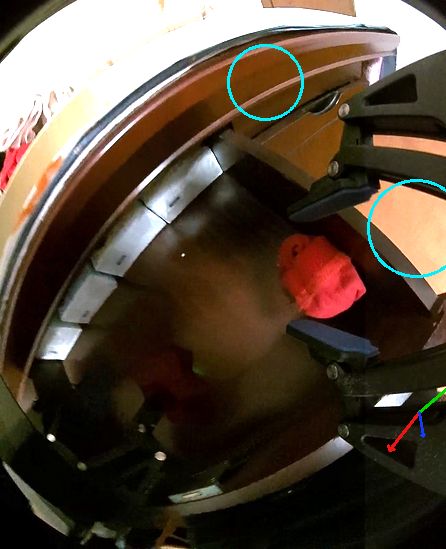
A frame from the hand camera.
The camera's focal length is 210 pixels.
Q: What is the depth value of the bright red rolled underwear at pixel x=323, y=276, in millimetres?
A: 136
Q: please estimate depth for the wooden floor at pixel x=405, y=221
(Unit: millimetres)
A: 203
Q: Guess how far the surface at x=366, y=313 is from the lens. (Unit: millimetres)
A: 161
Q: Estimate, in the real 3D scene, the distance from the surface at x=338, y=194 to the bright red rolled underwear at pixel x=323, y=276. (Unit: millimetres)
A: 75
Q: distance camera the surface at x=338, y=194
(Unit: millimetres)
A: 72
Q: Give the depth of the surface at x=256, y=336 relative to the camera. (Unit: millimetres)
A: 188
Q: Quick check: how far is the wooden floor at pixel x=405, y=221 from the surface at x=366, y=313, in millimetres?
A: 150
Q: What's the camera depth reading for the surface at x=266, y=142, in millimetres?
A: 197
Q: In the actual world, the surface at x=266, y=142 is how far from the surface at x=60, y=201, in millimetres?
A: 201
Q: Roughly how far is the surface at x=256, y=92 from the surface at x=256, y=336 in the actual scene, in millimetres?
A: 209
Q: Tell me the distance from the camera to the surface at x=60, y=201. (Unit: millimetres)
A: 87
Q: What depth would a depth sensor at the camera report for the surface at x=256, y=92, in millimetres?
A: 119
